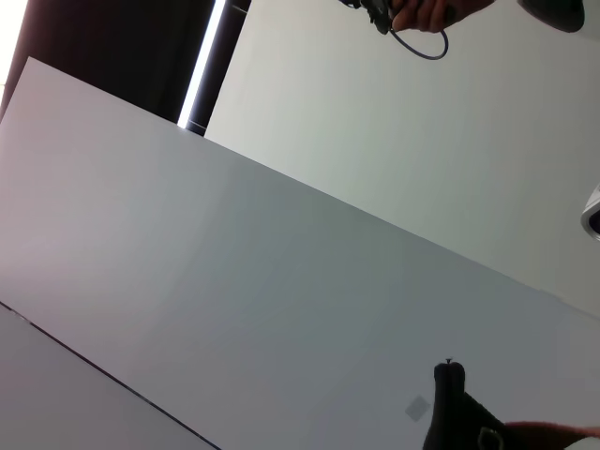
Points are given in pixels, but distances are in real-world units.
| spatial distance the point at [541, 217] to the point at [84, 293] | 130.4 cm |
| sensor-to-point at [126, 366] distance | 84.0 cm |
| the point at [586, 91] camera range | 164.1 cm |
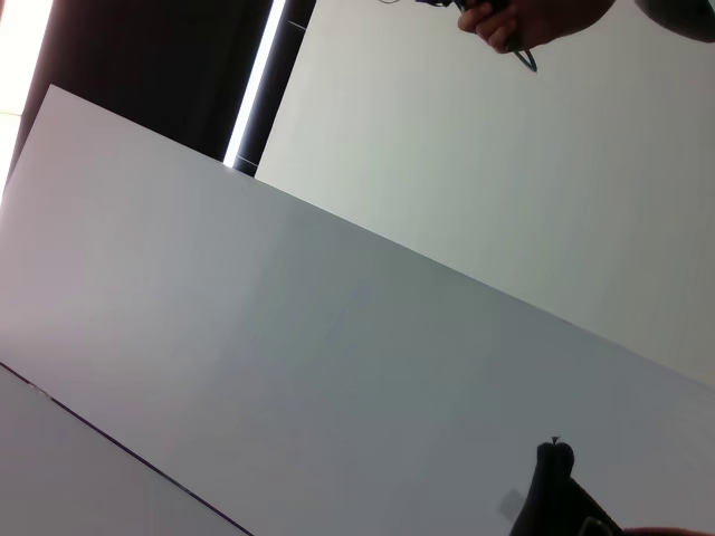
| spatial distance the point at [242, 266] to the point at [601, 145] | 120.7 cm |
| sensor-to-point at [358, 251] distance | 78.5 cm |
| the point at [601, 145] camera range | 171.7 cm |
